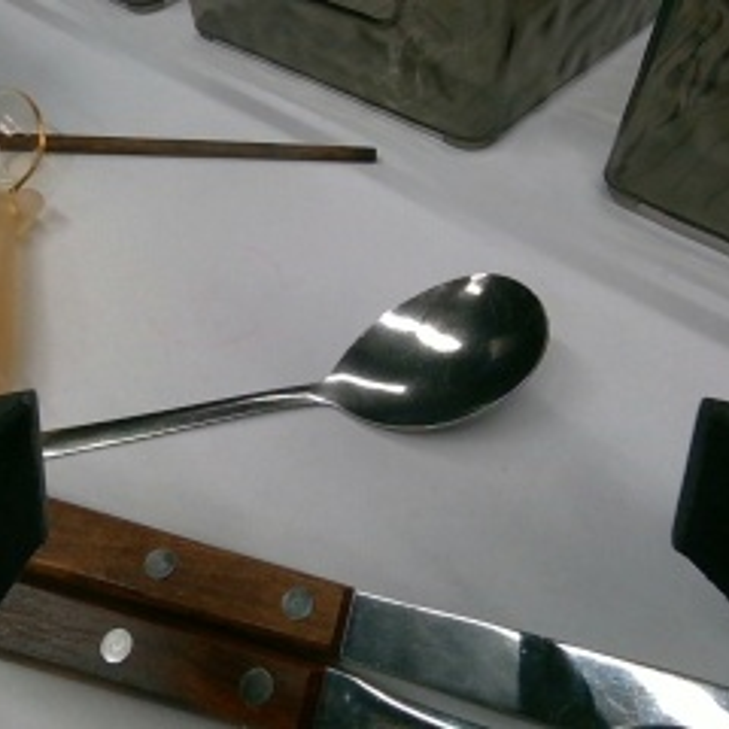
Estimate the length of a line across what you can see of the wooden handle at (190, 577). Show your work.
Actual size ≈ 1.3 cm
Edges: (180, 615), (200, 545)
Size in pixels = √((200 − 180)² + (615 − 545)²) = 73 px
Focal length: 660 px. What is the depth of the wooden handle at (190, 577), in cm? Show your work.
Depth = focal length × actual size / size in pixels = 660 × 1.3 / 73 = 11.8 cm
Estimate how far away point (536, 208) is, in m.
0.193
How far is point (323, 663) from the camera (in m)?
0.116
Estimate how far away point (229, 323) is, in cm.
17.6
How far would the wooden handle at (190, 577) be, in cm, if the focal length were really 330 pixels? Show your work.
Depth = focal length × actual size / size in pixels = 330 × 1.3 / 73 = 5.9 cm
